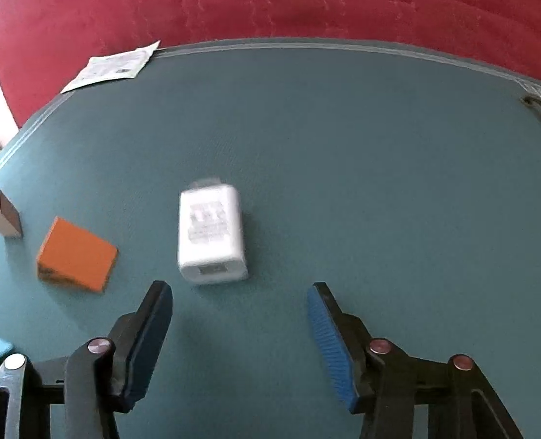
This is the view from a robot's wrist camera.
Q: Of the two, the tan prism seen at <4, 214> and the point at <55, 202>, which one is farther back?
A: the point at <55, 202>
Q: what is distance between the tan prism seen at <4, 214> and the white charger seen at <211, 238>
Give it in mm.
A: roughly 161 mm
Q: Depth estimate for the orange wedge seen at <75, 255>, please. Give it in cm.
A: roughly 13.0 cm
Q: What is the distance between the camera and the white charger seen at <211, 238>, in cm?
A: roughly 12.7 cm
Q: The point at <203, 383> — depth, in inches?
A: roughly 4.3 in
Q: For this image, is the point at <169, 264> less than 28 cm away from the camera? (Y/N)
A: Y
